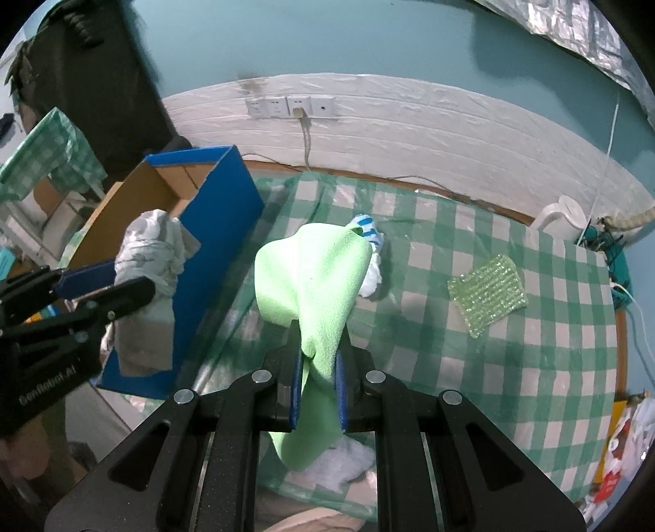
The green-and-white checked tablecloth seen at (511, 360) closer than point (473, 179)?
yes
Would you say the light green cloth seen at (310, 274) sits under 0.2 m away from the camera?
yes
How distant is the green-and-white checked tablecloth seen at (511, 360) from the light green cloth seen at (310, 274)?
about 0.280 m
